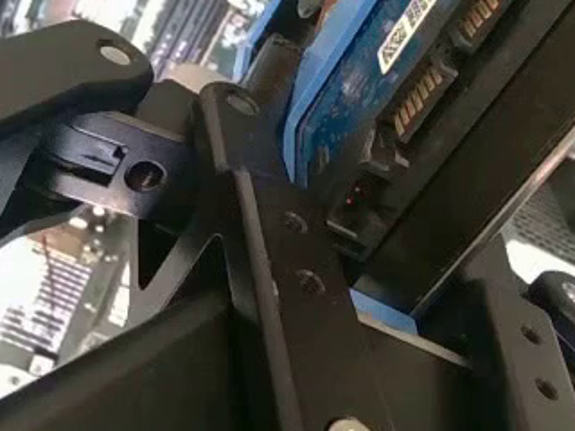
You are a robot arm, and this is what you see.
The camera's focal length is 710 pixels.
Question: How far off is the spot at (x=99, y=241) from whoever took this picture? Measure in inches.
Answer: Measured from the camera, the spot at (x=99, y=241) is 20.8 in away.

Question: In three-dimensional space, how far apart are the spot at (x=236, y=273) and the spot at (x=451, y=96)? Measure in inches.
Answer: The Euclidean distance from the spot at (x=236, y=273) to the spot at (x=451, y=96) measures 1.5 in.

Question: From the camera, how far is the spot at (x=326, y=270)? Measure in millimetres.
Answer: The estimated depth of the spot at (x=326, y=270) from the camera is 89 mm.

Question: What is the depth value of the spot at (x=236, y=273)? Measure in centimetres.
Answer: Relative to the camera, the spot at (x=236, y=273) sits at a depth of 8.7 cm.

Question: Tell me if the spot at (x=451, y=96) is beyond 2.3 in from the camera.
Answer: Yep

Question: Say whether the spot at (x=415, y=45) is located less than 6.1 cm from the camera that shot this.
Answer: Nope

